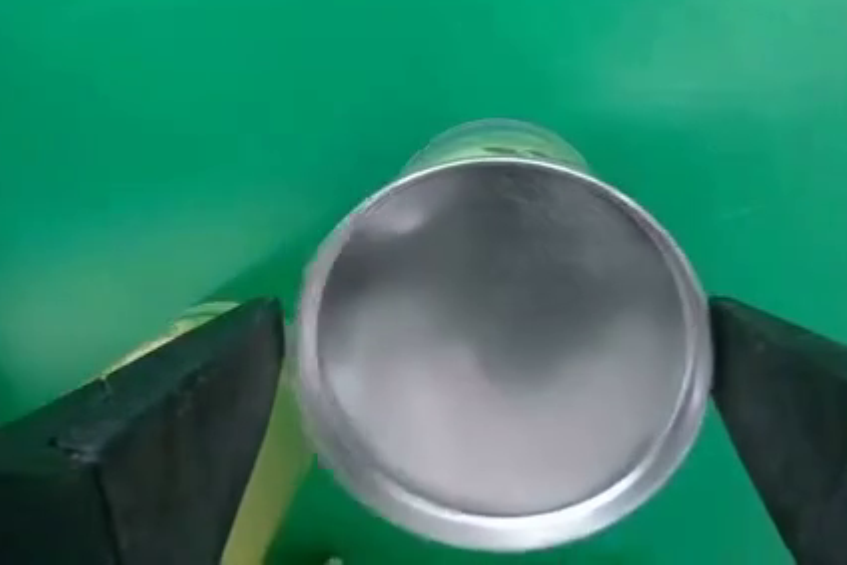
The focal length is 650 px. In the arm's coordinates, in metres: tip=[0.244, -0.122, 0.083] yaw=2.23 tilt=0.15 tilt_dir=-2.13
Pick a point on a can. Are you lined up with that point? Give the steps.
Can: at (502, 306)
Going straight down, the gripper lands at: (495, 324)
Offset right in the image ~ 0.001 m
Offset up in the image ~ 0.003 m
Image right, in the arm's axes = (cos(yaw), sin(yaw)) = (cos(2.23), sin(2.23)) = (-0.612, 0.790)
Image up, in the arm's axes = (-sin(yaw), cos(yaw)) = (-0.790, -0.612)
Move = offset right * image right + offset up * image up = 0.001 * (-0.612, 0.790) + 0.003 * (-0.790, -0.612) = (-0.003, -0.001) m
Target = tip + move = (0.244, -0.122) + (-0.003, -0.001) = (0.241, -0.123) m
Length of the move = sqrt((-0.003)**2 + (-0.001)**2) = 0.003 m
Lined up (within 0.02 m)? 0.003 < 0.02, so yes
